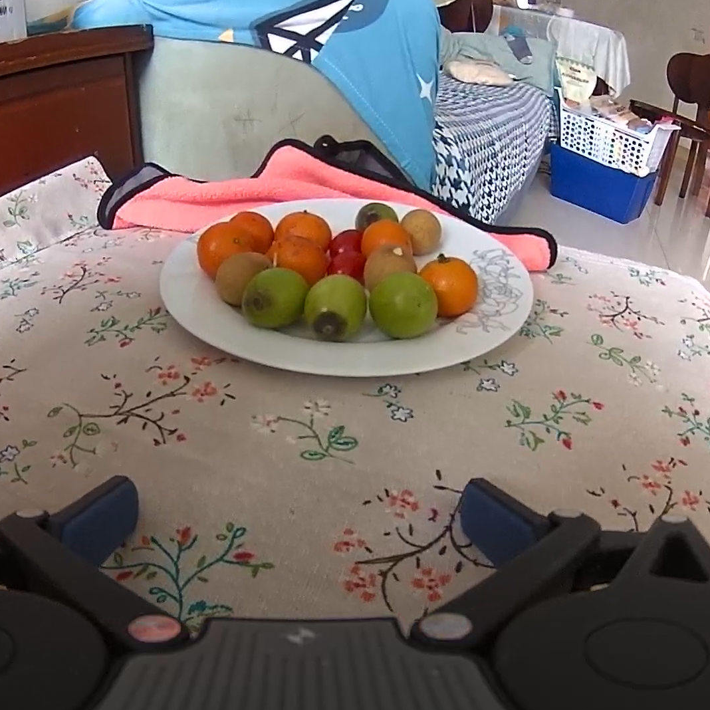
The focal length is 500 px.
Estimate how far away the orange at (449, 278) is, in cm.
23.4
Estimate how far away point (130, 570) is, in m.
0.133
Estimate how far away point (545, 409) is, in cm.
19.3
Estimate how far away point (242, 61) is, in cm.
39.8
